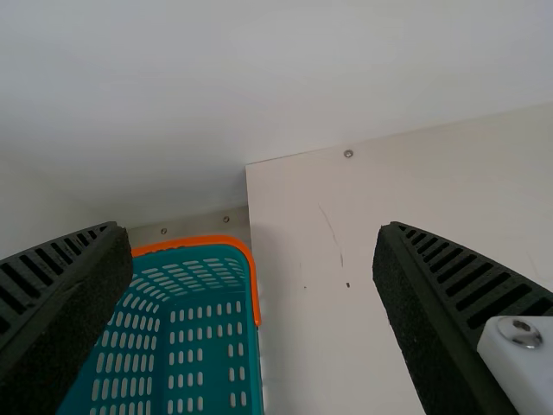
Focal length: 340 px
depth reading for the basket at pixel (251, 373): 40 cm
depth at pixel (64, 46): 37 cm
pixel (546, 268) depth: 42 cm
range to pixel (231, 206): 71 cm
sensor-to-pixel (101, 26) distance: 35 cm
